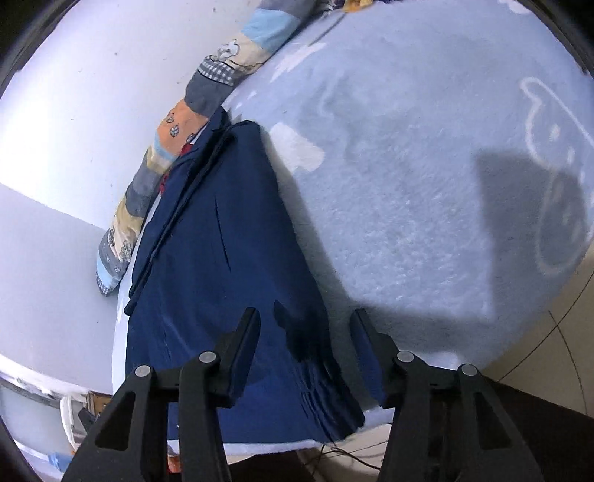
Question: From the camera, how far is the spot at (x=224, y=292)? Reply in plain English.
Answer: 19 centimetres from the camera.

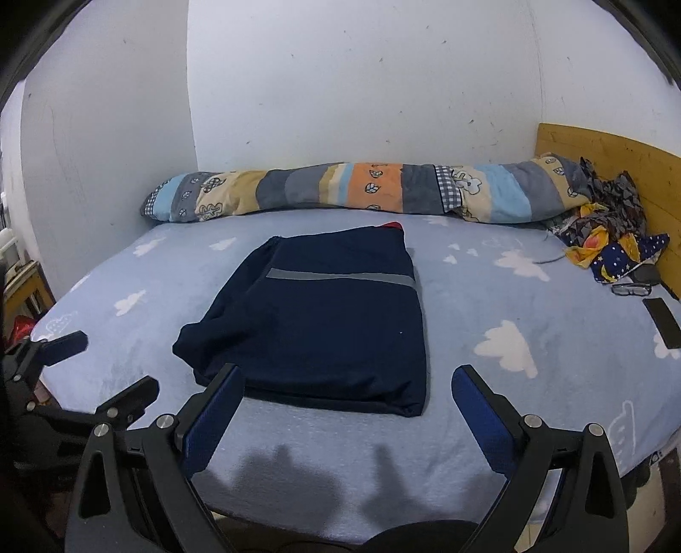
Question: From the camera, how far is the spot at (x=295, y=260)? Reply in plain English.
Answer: 40 centimetres from the camera.

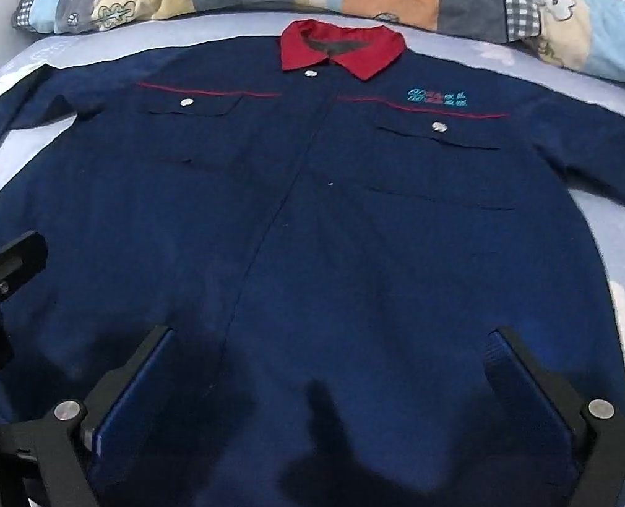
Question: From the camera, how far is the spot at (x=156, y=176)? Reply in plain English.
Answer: 30 centimetres from the camera.

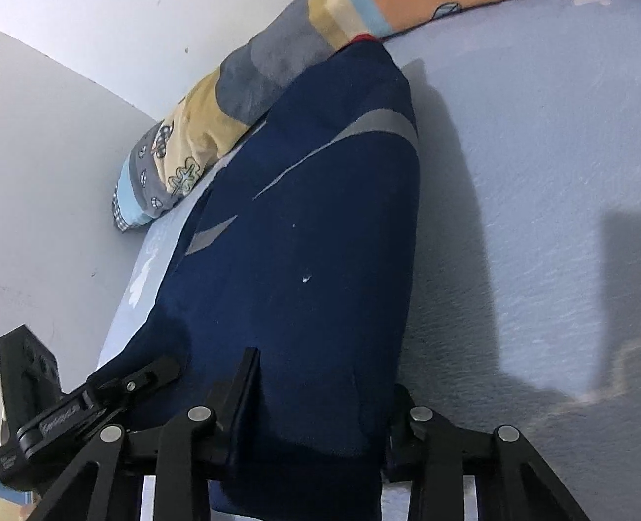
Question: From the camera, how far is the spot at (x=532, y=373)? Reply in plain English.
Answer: 9 centimetres from the camera.

